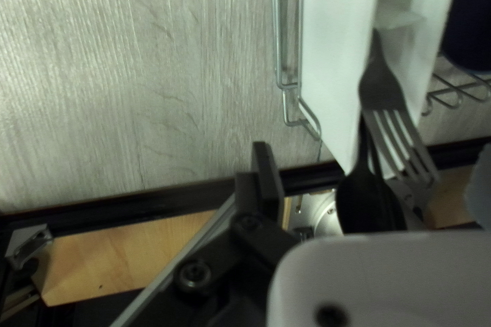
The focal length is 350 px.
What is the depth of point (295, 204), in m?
0.393
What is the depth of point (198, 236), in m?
0.295
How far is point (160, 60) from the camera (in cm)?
26.6
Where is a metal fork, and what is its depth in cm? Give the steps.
Location: (397, 140)
Edges: (370, 131), (409, 115)
Apparent size = √((409 − 370)² + (131 − 115)²) = 42 px
Real size ≈ 2.1 cm
Depth = focal length × real size ÷ apparent size = 350 × 2.1 ÷ 42 = 17.5 cm
